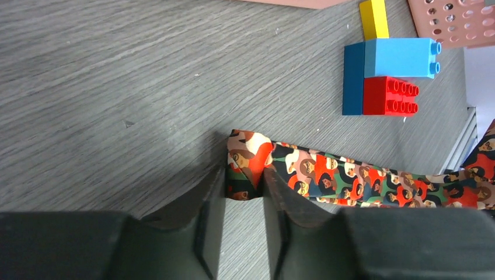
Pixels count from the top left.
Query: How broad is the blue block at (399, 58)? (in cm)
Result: I'd say 3.2 cm.
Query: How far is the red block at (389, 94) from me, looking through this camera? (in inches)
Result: Roughly 8.2 in.
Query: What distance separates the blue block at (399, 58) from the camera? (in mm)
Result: That's 209 mm.
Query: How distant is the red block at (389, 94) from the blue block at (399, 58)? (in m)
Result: Close to 0.032 m.
